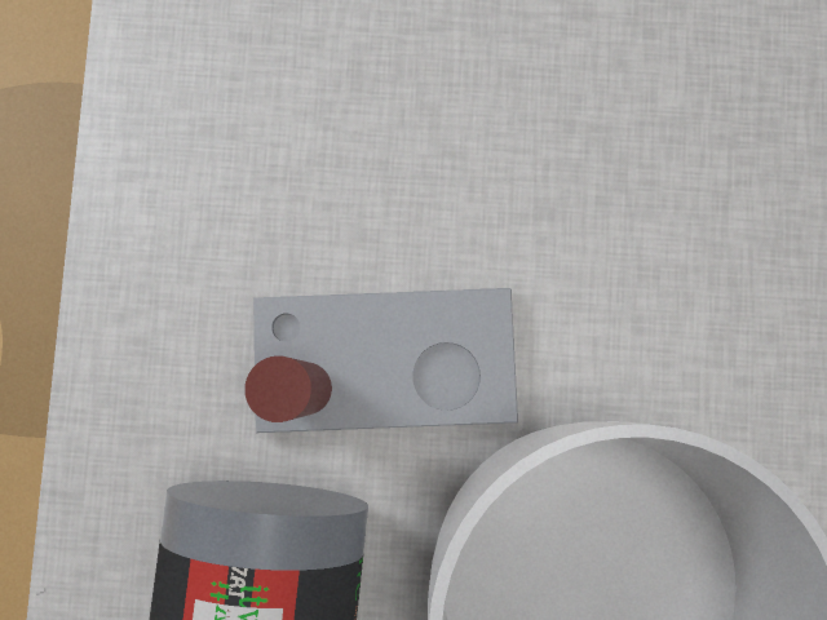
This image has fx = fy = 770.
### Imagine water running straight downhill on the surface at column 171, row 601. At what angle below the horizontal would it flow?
40 deg

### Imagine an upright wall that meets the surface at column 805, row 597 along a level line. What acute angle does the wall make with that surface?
1 deg

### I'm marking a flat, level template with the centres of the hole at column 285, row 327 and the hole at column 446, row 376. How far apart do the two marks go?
6cm

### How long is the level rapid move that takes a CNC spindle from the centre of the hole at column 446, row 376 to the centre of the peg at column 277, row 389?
5cm

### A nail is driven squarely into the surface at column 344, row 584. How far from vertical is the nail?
62 deg

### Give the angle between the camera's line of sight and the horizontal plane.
84 deg

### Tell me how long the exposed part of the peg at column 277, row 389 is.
6cm

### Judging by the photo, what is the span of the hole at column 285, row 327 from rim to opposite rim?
1cm

